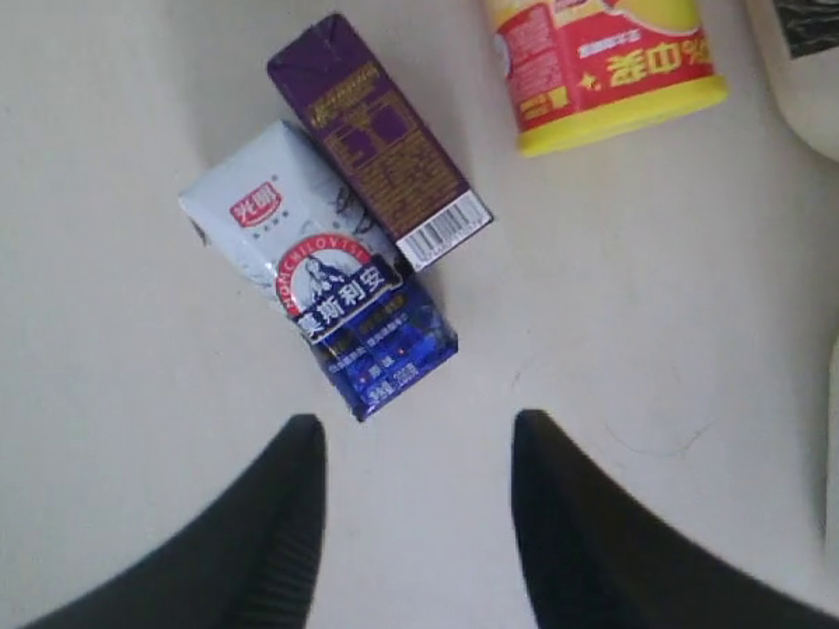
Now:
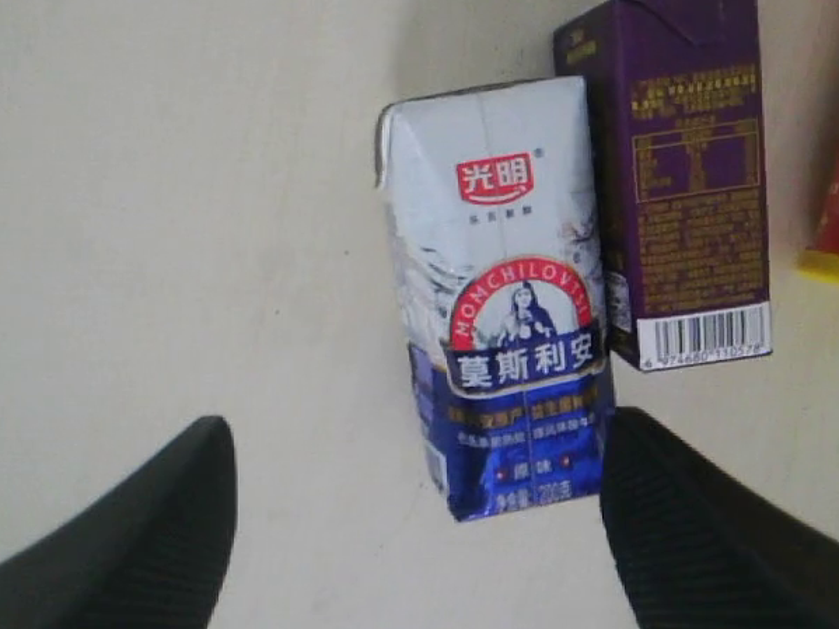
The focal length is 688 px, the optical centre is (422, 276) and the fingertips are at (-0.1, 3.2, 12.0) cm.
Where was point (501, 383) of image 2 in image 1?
[329, 323]
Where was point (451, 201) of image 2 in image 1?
[238, 231]
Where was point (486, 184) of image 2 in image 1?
[252, 211]
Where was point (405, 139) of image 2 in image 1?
[195, 209]
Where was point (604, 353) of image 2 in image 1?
[397, 272]
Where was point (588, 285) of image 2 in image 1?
[357, 237]
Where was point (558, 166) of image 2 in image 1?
[292, 178]
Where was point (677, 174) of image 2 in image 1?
[364, 146]
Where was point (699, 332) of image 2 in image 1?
[435, 231]
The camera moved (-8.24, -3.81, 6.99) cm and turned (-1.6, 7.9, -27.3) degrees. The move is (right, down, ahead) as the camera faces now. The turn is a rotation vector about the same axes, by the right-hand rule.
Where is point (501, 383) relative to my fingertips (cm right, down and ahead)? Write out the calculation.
Match in image 1: (329, 323)
Lens distortion: small
Corrected for the turn = (329, 323) rotated by (1.6, -7.9, 27.3) degrees = (226, 234)
Parallax in x = 226 - 501 = -275 px
Pixels from centre = 226 - 422 = -196 px
Depth = (focal length · move right - pixels from centre · move ahead) / parallax = (688 · (-8.24) - (-196) · 6.99) / (-275) = (-5669.12 - (-1370.04)) / (-275) = -4299.08 / (-275) = 15.6 cm
Right of the camera = (x - centre x) · depth / focal length = (501 - 422) · 15.6 / 688 = 1.8 cm
Down from the camera = (y - centre y) · depth / focal length = (383 - 276) · 15.6 / 688 = 2.4 cm
From the fingertips = (right, down, depth) - fingertips = (1.8, 2.4, 15.6) - (-0.1, 3.2, 12.0) = (1.9, -0.8, 3.6) cm
Between the fingers? no
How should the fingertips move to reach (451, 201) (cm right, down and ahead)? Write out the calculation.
Match in image 1: (238, 231)
Lens distortion: small
Corrected for the turn = (238, 231) rotated by (1.6, -7.9, 27.3) degrees = (183, 104)
Parallax in x = 183 - 451 = -268 px
Pixels from centre = 183 - 422 = -239 px
Depth = (focal length · move right - pixels from centre · move ahead) / parallax = (688 · (-8.24) - (-239) · 6.99) / (-268) = (-5669.12 - (-1670.61)) / (-268) = -3998.51 / (-268) = 14.9 cm
Right of the camera = (x - centre x) · depth / focal length = (451 - 422) · 14.9 / 688 = 0.6 cm
Down from the camera = (y - centre y) · depth / focal length = (201 - 276) · 14.9 / 688 = -1.6 cm
From the fingertips = (right, down, depth) - fingertips = (0.6, -1.6, 14.9) - (-0.1, 3.2, 12.0) = (0.7, -4.8, 2.9) cm
Between the fingers? no
